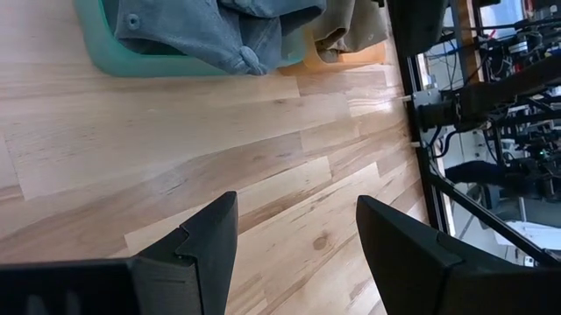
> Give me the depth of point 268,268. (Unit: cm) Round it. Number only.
32
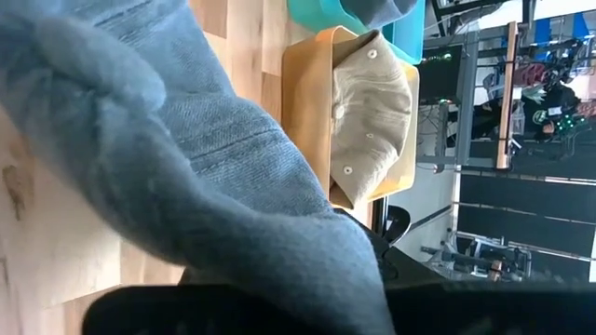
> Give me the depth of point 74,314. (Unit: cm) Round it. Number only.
19
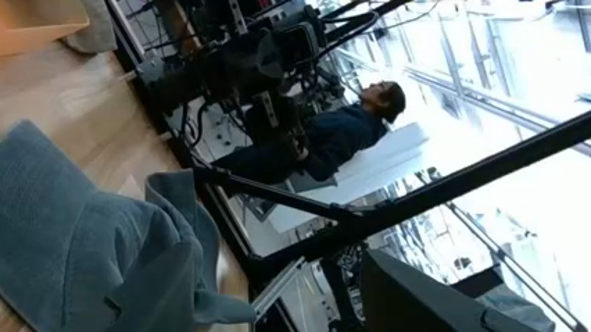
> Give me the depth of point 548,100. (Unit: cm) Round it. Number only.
341
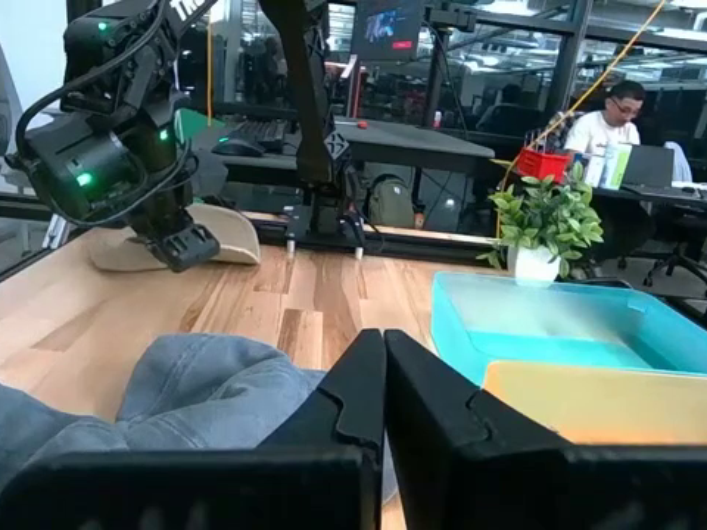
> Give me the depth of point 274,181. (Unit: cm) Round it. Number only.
109
